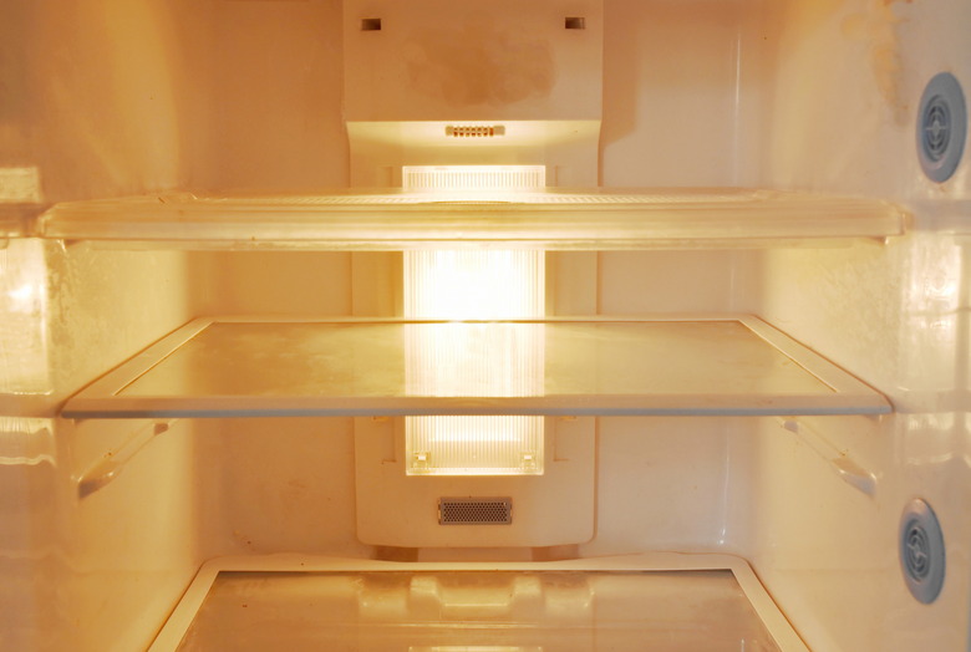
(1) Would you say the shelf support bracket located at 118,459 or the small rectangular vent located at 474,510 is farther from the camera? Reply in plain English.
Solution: The small rectangular vent is more distant.
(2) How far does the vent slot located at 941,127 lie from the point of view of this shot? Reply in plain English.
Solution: Maybe 876 mm.
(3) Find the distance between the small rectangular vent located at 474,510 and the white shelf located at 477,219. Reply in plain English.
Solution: Close to 381 mm.
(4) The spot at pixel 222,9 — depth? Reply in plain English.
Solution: That's 1240 mm.
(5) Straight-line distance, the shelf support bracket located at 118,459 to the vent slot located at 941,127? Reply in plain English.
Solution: That's roughly 558 mm.
